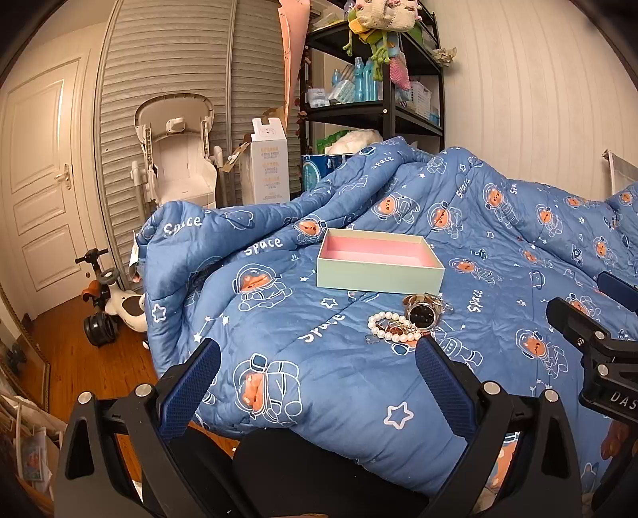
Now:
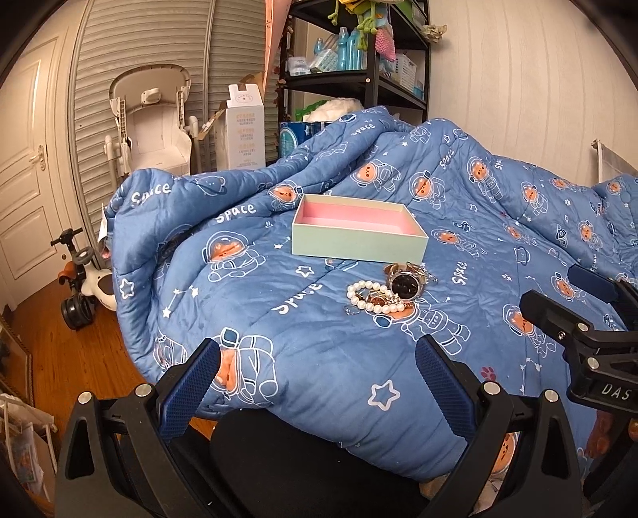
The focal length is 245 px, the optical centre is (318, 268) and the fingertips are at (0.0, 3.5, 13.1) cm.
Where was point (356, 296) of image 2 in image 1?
[376, 326]
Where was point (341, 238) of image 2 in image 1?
[363, 271]
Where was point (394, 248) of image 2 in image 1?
[412, 280]
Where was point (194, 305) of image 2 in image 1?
[225, 332]
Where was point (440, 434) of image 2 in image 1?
[449, 451]
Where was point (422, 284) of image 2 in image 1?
[438, 313]
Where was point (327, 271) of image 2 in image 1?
[350, 302]
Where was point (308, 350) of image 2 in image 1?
[331, 375]
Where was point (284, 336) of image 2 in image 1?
[309, 362]
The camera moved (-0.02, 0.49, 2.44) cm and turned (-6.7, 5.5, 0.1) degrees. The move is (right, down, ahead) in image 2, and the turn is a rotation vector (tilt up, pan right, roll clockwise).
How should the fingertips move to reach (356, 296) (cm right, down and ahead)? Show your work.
Same point in image 1: (376, 326)
Lens distortion: small
With the camera's turn undone = (376, 326) rotated by (6.7, -5.5, -0.1) degrees = (351, 296)
Shift in x = 351 - 356 = -5 px, too small to triangulate
Depth by eye ≈ 28.0 cm
Right of the camera = (x - centre x) · depth / focal length = (356 - 318) · 28.0 / 245 = 4.3 cm
Down from the camera = (y - centre y) · depth / focal length = (296 - 268) · 28.0 / 245 = 3.2 cm
Offset = (right, down, depth) - fingertips = (4.3, 3.2, 28.0) - (0.0, 3.5, 13.1) = (4.3, -0.3, 14.9) cm
Would closing now pinch that exact spot? no
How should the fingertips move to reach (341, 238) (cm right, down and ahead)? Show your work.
Same point in image 1: (363, 271)
Lens distortion: small
With the camera's turn undone = (363, 271) rotated by (6.7, -5.5, -0.1) degrees = (339, 242)
Shift in y = 242 - 238 = 4 px, too small to triangulate
Depth by eye ≈ 34.1 cm
Right of the camera = (x - centre x) · depth / focal length = (341 - 318) · 34.1 / 245 = 3.2 cm
Down from the camera = (y - centre y) · depth / focal length = (238 - 268) · 34.1 / 245 = -4.2 cm
Offset = (right, down, depth) - fingertips = (3.2, -4.2, 34.1) - (0.0, 3.5, 13.1) = (3.2, -7.7, 21.0) cm
Would closing now pinch that exact spot? no
